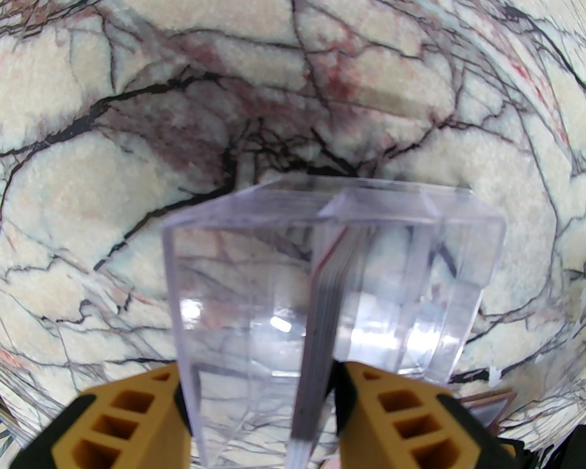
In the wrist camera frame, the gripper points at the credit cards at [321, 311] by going up.
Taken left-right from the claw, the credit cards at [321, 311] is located 16 mm right.
